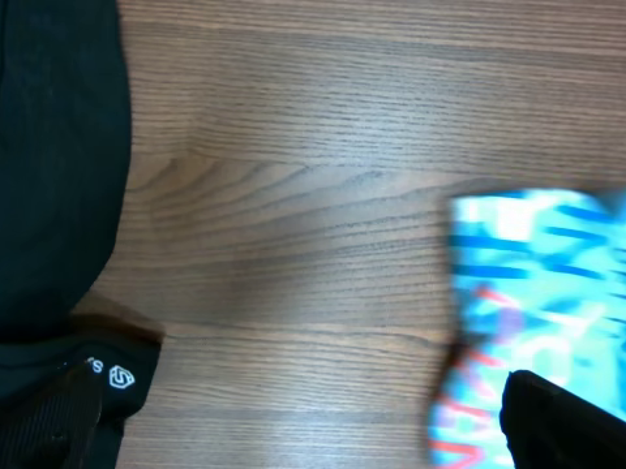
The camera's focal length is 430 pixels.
camera to the spot at pixel (148, 216) distance pls
Tell me briefly. -> 0.304 m or so.
What's the as-the-crow-flies distance from the spot at pixel (505, 63) to the spot at pixel (484, 282)? Tell me briefly. -> Around 0.159 m, point to point.
What's the distance from my viewpoint to the spot at pixel (505, 63)? Answer in a sentence. -> The depth is 0.306 m.
How far is the spot at pixel (556, 335) from where the picture was taken? Tell me briefly. -> 0.308 m, roughly.
the depth at the spot at pixel (484, 282)? Answer in a sentence. -> I'd estimate 0.313 m.
If I'm looking through this camera, how far away is the spot at pixel (94, 196)? Answer in a sentence. -> I'd estimate 0.292 m.
